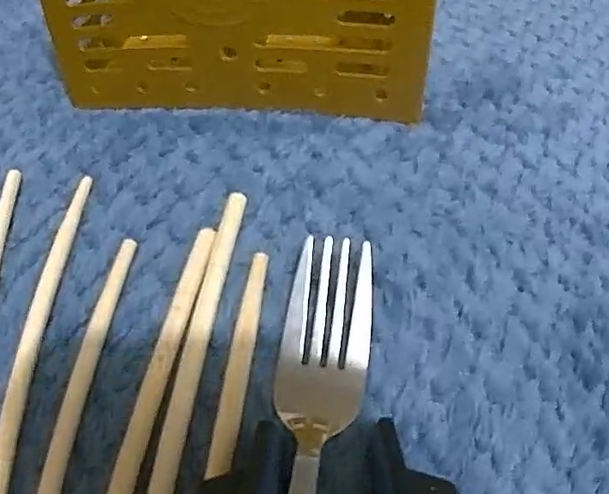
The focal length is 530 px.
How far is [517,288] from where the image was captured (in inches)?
5.90

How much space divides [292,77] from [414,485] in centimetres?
15.2

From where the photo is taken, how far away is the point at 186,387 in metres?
0.129

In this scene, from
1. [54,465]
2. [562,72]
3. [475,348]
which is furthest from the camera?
[562,72]

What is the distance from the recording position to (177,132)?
199 mm

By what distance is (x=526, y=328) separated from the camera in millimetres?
141

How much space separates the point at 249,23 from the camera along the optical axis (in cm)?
17.8

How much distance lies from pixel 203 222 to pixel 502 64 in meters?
0.162

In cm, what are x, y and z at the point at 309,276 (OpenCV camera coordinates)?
(0.1, 0.8, 15.1)

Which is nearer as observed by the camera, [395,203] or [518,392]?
[518,392]

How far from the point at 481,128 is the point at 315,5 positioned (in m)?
0.080

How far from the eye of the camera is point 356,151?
0.620 ft

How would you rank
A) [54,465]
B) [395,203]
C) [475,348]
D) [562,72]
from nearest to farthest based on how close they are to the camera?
1. [54,465]
2. [475,348]
3. [395,203]
4. [562,72]

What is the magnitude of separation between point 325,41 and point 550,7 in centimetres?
19.3

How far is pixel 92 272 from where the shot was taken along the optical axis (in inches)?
6.20

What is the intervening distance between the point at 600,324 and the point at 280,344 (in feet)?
0.312

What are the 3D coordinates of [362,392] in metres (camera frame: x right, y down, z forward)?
(0.015, 0.036, 0.129)

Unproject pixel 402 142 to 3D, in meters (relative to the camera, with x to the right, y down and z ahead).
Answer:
(0.036, -0.039, 0.192)

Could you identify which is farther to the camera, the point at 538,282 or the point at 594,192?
the point at 594,192

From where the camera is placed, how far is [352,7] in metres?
0.168

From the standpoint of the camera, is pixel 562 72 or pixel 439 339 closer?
pixel 439 339

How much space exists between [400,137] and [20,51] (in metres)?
0.226

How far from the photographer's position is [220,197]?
17.6 centimetres
